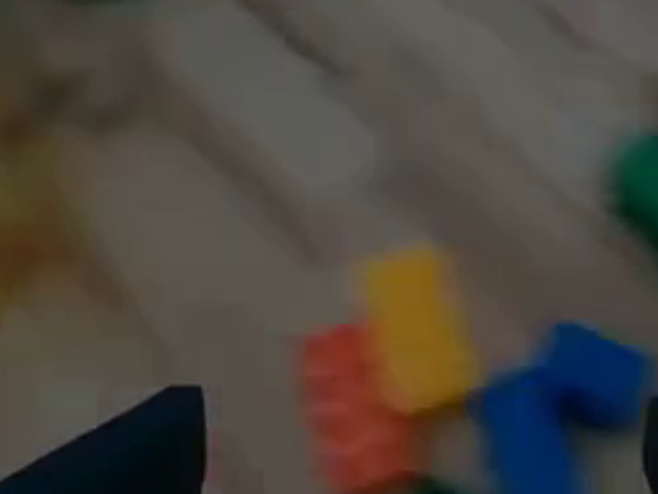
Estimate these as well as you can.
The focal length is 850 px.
In a selfie-style mirrored version of this photo, is the small blue brick near [513, 406] on the right side?
[a] yes
[b] no
[b] no
If this image were projected onto a see-through screen, is the small blue brick near [513, 406] on the right or left for viewers on the projector's side?
[a] right
[b] left
[a] right
